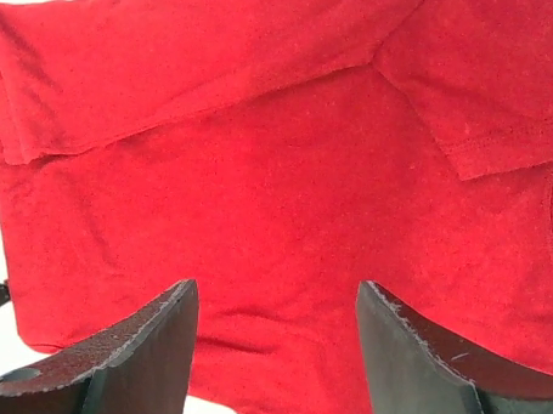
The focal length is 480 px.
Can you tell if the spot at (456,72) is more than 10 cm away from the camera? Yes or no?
yes
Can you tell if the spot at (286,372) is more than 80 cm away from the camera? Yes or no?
no
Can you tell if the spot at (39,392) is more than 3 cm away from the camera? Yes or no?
yes
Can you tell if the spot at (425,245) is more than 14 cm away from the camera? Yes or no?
yes
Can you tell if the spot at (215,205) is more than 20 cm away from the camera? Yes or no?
yes
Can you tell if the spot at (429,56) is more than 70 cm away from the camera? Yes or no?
no
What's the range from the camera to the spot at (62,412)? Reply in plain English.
Seen from the camera, the spot at (62,412) lies at a depth of 6.2 cm.
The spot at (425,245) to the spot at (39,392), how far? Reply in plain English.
The Euclidean distance from the spot at (425,245) to the spot at (39,392) measures 27.6 cm.
